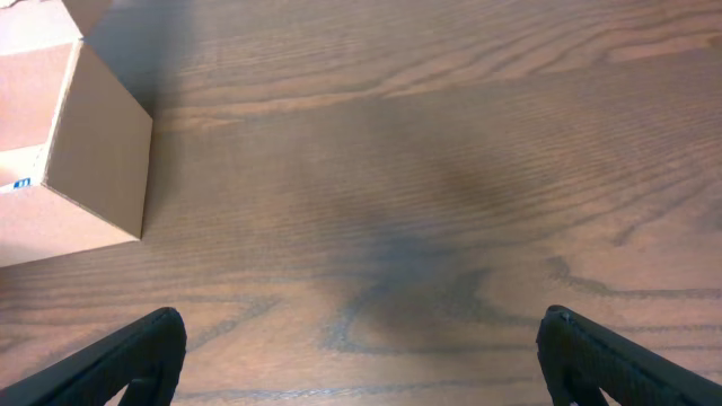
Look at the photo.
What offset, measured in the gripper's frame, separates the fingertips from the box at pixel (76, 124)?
Left: 7.8 in, up: 0.6 in, forward: 7.1 in
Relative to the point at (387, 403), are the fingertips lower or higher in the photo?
Higher
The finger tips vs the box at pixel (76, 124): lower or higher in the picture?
Lower
